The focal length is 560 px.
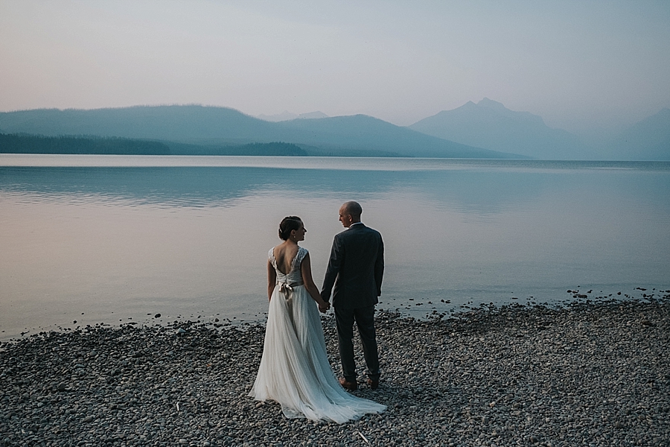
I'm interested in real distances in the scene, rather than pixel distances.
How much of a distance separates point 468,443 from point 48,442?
175 inches

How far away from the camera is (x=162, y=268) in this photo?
17531mm

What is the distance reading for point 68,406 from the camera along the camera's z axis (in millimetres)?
6938

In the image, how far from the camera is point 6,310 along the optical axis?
12500mm

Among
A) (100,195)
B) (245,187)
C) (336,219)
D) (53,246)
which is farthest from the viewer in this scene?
(245,187)

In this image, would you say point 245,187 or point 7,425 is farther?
point 245,187

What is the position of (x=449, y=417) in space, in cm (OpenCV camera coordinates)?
(133, 225, 655)

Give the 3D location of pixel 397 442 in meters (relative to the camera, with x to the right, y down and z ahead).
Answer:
(0.66, 2.30, 5.94)

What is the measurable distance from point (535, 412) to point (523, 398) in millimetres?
427

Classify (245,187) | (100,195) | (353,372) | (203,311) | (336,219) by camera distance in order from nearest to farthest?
1. (353,372)
2. (203,311)
3. (336,219)
4. (100,195)
5. (245,187)

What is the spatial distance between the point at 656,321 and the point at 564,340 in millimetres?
2763

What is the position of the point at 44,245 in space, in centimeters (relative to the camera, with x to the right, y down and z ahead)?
(-1100, 83, 2136)

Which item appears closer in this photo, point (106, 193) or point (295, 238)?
point (295, 238)

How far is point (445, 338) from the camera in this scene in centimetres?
995

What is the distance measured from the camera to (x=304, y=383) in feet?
22.2

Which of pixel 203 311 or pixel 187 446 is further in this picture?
pixel 203 311

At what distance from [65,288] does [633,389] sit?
43.0 feet

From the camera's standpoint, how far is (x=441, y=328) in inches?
424

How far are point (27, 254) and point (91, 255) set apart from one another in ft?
7.36

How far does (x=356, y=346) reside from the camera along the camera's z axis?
938 centimetres

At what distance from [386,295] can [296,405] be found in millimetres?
7608

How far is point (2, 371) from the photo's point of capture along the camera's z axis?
827 centimetres

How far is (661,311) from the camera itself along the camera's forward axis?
1208 cm
